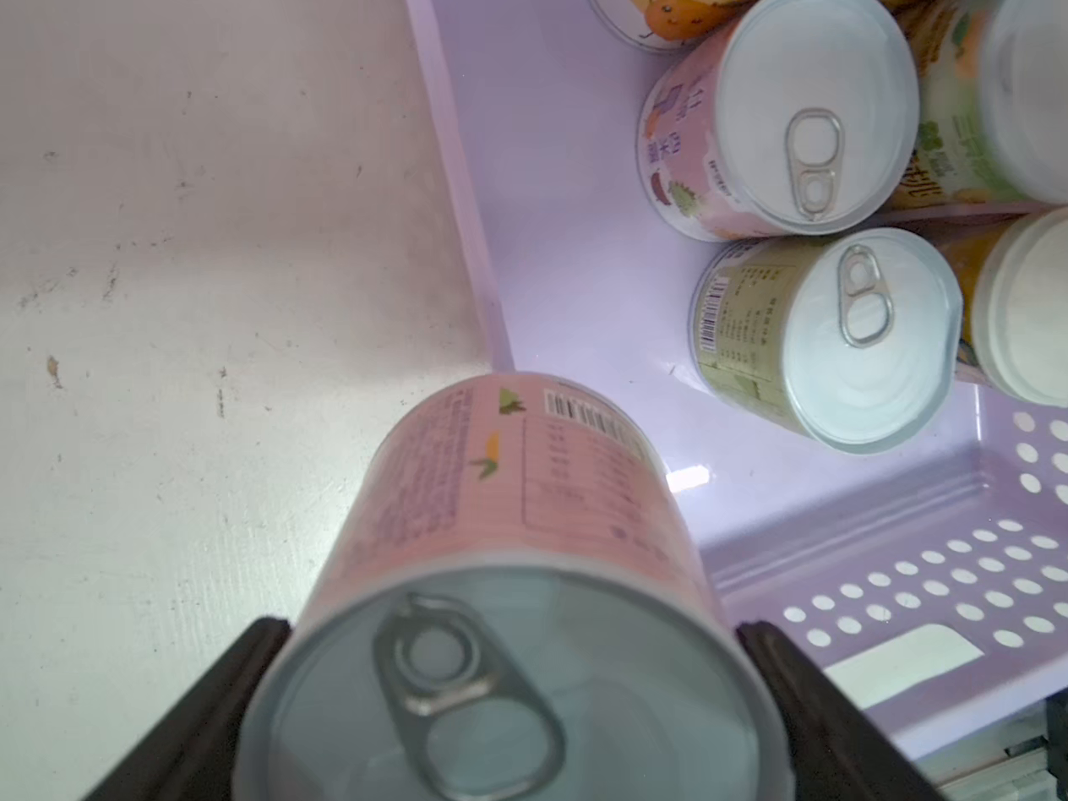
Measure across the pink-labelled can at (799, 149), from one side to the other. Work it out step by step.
Real span ≈ 7.6 cm
Edge pixels: (715, 34), (854, 224)
Apparent span = √((854 − 715)² + (224 − 34)²) = 235 px
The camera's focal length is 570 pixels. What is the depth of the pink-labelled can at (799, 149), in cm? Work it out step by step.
Depth = focal length × real span / apparent span = 570 × 7.6 / 235 = 18.4 cm
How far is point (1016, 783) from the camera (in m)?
0.319
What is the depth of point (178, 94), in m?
0.202
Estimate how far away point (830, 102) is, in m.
0.187
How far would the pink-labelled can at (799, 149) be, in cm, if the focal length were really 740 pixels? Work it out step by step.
Depth = focal length × real span / apparent span = 740 × 7.6 / 235 = 23.9 cm
